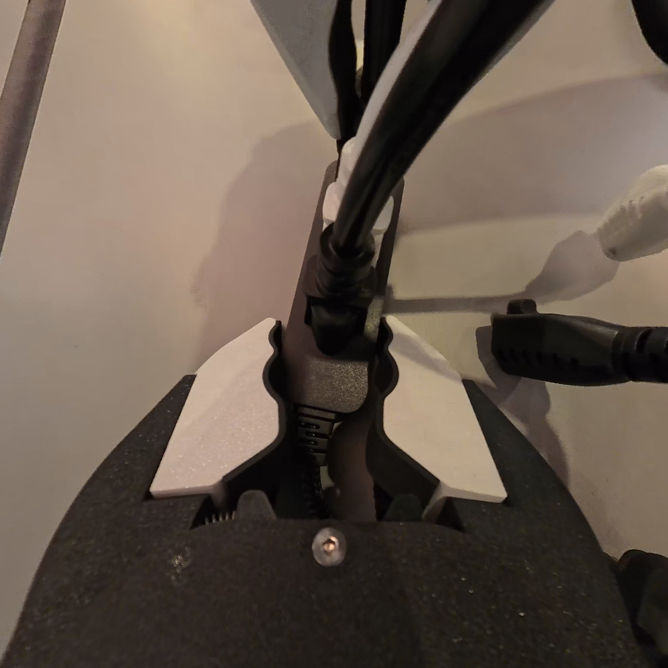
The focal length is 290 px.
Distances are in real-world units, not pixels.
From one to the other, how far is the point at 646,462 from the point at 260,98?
0.281m

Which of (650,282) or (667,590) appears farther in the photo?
(650,282)

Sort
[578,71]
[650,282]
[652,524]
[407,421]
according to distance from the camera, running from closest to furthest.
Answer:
[407,421]
[652,524]
[650,282]
[578,71]

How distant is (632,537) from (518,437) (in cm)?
11.6

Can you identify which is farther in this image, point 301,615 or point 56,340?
point 56,340

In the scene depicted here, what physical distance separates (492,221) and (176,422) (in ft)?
0.584

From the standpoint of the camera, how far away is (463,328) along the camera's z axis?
0.149 meters

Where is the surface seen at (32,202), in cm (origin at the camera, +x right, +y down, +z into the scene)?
(-16.5, -7.1, 16.2)

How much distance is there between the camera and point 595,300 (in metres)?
0.154

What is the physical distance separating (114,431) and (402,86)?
16.4 centimetres

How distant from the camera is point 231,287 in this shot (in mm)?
152

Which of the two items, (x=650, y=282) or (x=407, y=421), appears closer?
(x=407, y=421)

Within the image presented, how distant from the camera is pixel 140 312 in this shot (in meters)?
0.148

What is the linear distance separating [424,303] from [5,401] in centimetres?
20.6

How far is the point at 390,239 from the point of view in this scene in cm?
13.5

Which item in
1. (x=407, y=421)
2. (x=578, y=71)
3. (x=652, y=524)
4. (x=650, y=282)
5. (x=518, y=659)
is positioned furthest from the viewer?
(x=578, y=71)

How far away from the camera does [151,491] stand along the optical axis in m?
0.060

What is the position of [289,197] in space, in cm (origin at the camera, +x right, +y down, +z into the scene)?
(-2.5, -7.5, 16.6)

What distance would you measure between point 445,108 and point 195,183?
166 mm

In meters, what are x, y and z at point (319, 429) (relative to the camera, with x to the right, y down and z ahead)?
(-0.006, 0.039, 0.116)

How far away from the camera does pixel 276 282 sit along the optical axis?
153 millimetres

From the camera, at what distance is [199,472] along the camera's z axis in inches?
2.49

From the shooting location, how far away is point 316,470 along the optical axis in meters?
0.118
